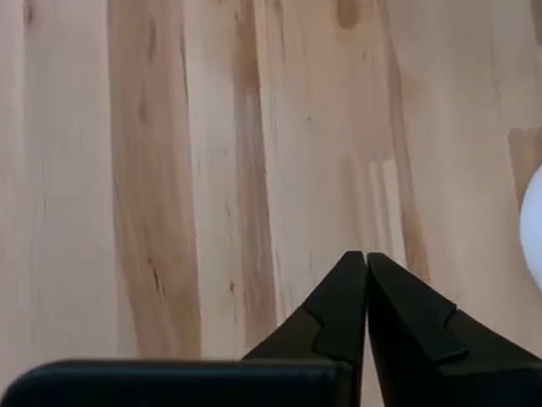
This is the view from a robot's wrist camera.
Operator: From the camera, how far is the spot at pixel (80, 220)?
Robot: 25.6 centimetres
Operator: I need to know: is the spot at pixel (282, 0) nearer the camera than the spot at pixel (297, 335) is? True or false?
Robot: false
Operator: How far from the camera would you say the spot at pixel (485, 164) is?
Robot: 29.5 centimetres
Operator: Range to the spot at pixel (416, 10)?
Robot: 30.6 centimetres
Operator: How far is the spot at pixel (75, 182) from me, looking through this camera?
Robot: 25.9 centimetres
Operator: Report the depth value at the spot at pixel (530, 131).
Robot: 30.4 centimetres
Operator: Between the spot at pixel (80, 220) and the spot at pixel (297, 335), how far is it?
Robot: 22.0 centimetres
